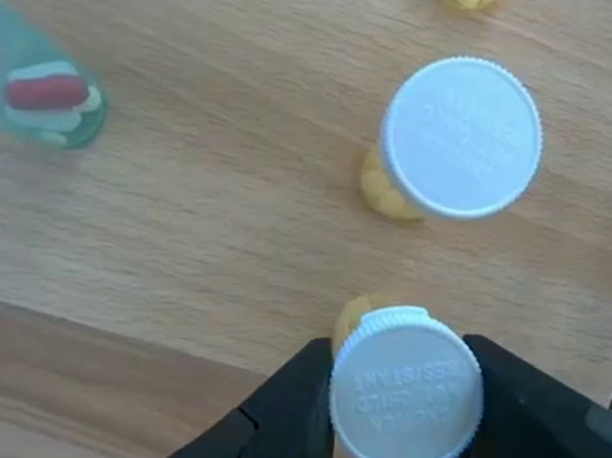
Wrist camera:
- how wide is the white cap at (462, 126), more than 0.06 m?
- No.
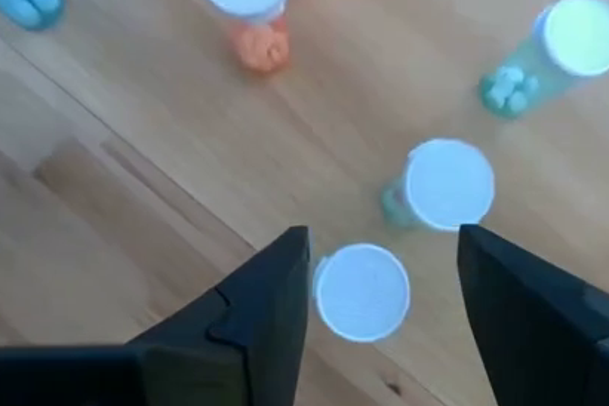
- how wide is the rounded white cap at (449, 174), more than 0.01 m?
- Yes.
